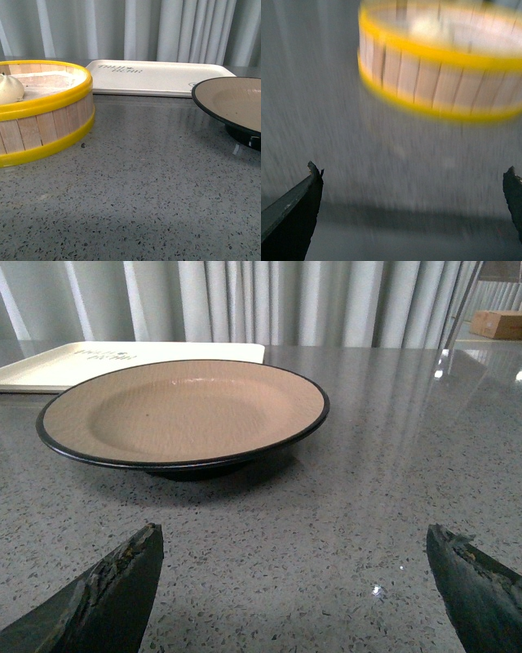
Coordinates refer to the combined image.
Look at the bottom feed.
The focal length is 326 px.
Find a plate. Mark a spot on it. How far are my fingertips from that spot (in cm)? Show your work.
Where the fingertips would meet: at (286, 534), depth ≈ 10.0 cm
Plate: at (184, 411), depth ≈ 31.4 cm
Ahead = object depth − fingertip depth = 31.4 − 10.0 = 21.4 cm
Right of the fingertips ≈ -8.3 cm
Down from the fingertips ≈ -7.0 cm
Distance = √(ahead² + right² + down²) = √(21.4² + (-8.3)² + (-7.0)²) = 24.0 cm
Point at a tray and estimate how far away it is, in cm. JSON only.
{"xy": [49, 362], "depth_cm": 54.3}
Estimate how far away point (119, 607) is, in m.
0.07
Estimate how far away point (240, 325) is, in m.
0.67
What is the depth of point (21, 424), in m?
0.34
